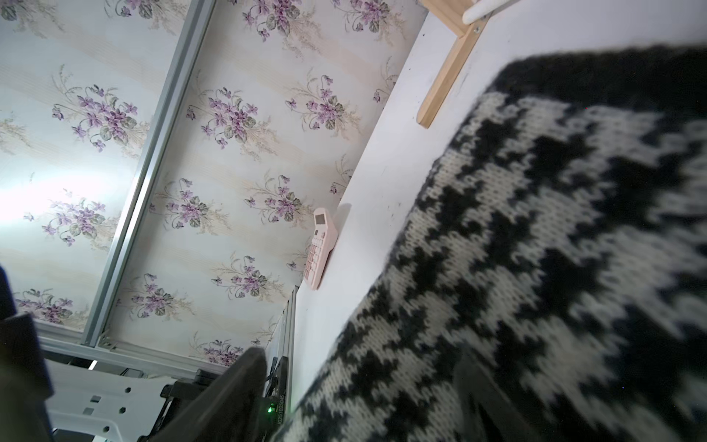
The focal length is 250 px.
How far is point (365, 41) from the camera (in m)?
0.55
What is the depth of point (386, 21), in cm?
55.1
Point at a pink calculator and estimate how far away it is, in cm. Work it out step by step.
Pixel: (320, 248)
Edges: (315, 289), (327, 211)
Size in pixels = sqrt((327 - 315)^2 + (289 - 211)^2) = 79 px
Real size ≈ 13.6 cm
Depth = focal length * real size / size in pixels = 250 * 13.6 / 79 = 43.0 cm
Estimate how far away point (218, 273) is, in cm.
61.7
